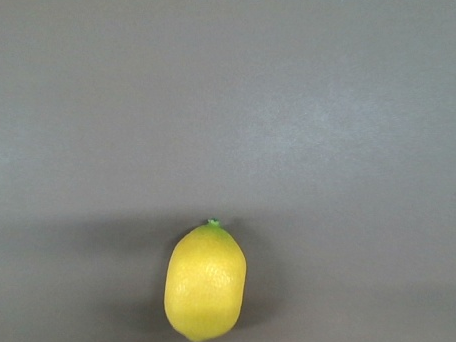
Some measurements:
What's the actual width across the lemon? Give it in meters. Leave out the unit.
0.054
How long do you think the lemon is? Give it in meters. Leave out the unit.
0.093
